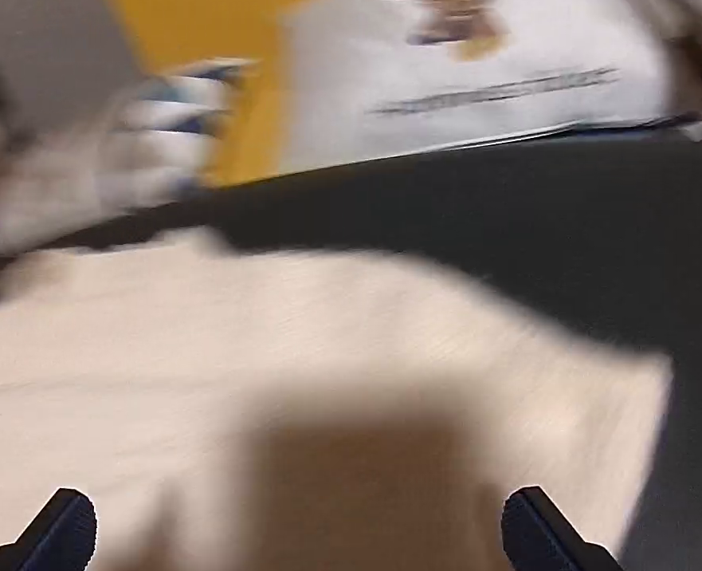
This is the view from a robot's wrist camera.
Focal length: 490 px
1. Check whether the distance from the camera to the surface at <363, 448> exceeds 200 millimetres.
no
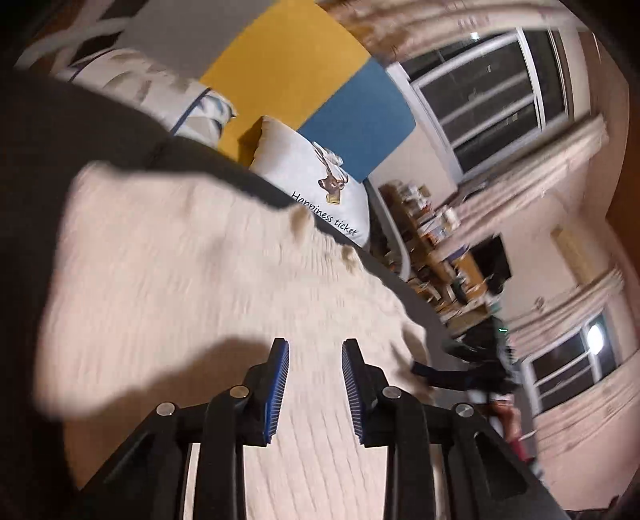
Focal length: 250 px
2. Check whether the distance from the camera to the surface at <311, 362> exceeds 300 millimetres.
no
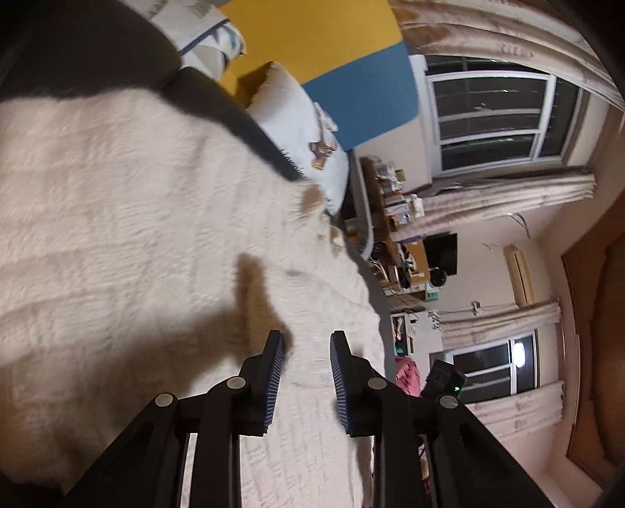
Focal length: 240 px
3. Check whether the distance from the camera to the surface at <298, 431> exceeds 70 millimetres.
yes
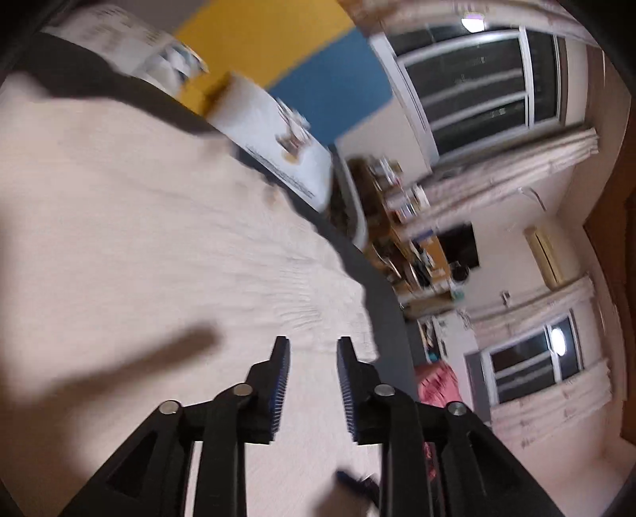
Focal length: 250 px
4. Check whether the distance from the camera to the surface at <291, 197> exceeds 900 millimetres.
no
